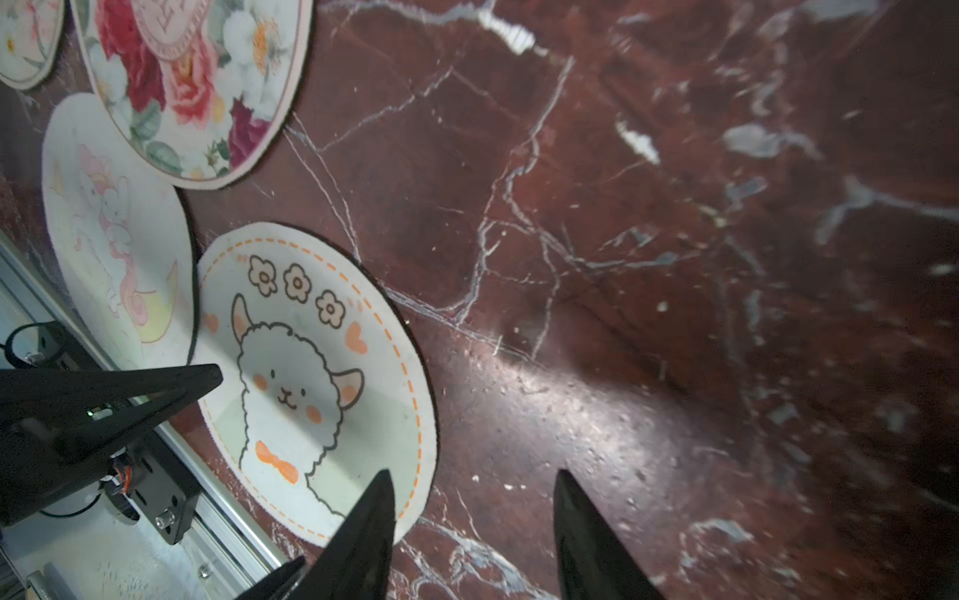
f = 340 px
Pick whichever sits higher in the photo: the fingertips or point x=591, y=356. Point x=591, y=356
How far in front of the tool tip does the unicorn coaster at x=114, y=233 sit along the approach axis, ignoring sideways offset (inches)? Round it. 6 in
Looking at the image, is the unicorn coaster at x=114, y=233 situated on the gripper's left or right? Left
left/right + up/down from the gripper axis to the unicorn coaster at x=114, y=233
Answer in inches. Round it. 9 in to the left, then 1 in up
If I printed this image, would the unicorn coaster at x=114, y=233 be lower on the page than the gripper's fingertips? No
